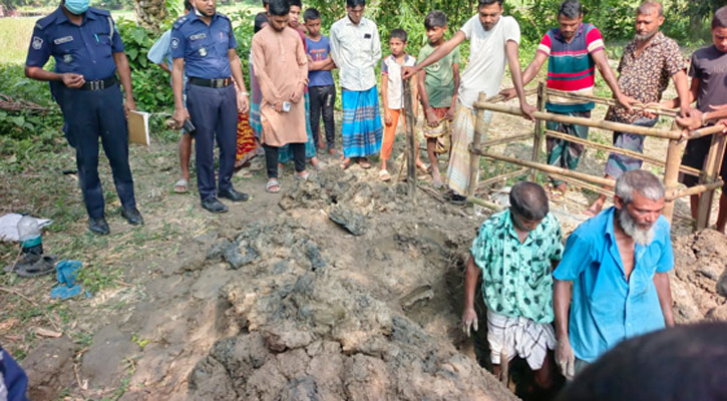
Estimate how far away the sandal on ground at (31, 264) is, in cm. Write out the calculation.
Opposite edges: (14, 266), (55, 265)
Actual span ≈ 30.1 cm
Span in the image = √((55 − 14)² + (266 − 265)²) = 41 px
Focal length ≈ 520 px
Depth = focal length × actual span ÷ span in the image = 520 × 30.1 ÷ 41 = 381.8 cm
